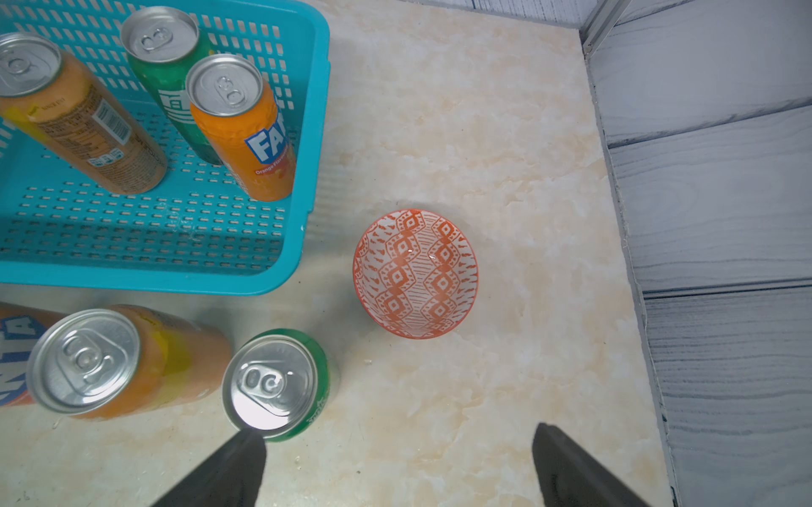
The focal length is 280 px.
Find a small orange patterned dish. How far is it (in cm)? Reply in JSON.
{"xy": [415, 271], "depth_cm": 30.3}
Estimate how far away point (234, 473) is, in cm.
7.1
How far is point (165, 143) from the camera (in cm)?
31.8
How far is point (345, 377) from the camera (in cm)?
27.8
